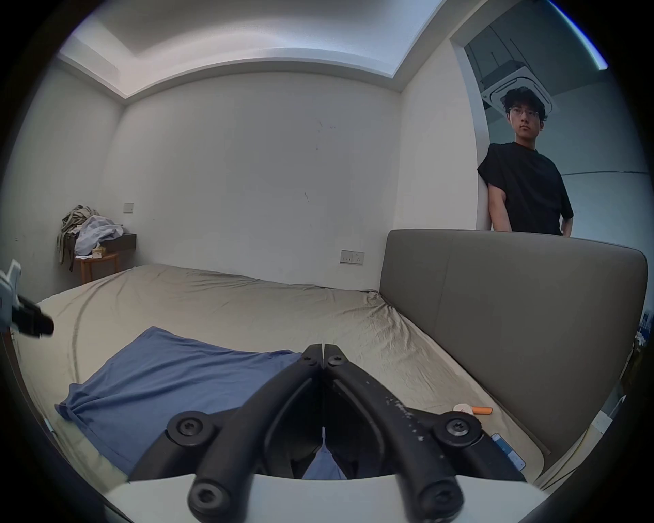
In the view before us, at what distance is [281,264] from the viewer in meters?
1.402

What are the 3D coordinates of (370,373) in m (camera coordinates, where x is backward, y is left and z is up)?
(-0.537, -0.136, -0.351)

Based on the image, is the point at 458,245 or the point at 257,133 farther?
the point at 257,133

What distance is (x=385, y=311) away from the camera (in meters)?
1.092

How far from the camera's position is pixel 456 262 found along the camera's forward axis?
64.8cm

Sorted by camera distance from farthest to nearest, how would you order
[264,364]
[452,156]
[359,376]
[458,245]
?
[452,156] > [458,245] > [264,364] > [359,376]

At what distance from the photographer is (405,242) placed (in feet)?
3.607

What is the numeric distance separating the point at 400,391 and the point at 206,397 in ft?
1.694

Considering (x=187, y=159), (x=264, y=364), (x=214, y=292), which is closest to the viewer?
(x=264, y=364)

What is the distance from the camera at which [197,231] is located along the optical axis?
1300mm

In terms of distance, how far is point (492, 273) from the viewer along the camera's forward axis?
466 mm

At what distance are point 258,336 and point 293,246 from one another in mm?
829

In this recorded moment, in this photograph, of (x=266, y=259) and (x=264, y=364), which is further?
(x=266, y=259)

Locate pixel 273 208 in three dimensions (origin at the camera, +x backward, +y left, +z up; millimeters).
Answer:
(-1340, 389, 390)

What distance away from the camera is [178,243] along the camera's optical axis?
1296mm

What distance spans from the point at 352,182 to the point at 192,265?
56.28 inches

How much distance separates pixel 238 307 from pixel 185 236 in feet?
3.086

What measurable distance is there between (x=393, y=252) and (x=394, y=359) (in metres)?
0.807

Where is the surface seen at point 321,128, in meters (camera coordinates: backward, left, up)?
(-1.278, 0.042, 1.042)

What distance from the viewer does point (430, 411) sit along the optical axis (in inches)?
14.25

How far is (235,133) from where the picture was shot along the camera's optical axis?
1217mm

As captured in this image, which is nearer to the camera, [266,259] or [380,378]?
[380,378]

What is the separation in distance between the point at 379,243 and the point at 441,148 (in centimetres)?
81.9
